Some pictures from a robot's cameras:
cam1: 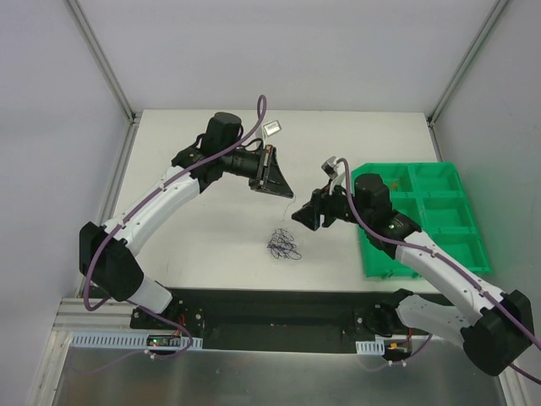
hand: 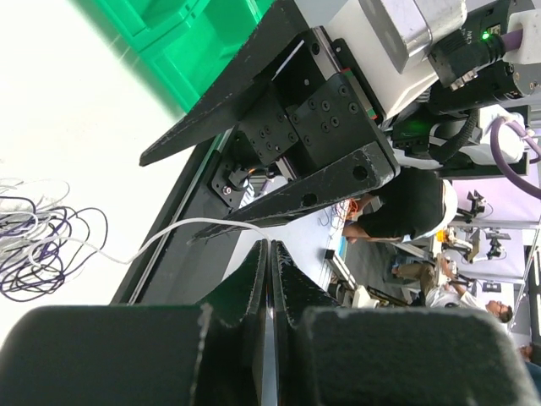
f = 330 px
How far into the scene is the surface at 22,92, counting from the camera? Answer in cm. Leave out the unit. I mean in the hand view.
30.4
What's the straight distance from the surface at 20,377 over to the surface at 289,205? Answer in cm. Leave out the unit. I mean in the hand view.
16.6
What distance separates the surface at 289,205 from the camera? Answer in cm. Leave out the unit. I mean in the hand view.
19.1
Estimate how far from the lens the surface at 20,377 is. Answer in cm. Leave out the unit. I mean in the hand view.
2.9
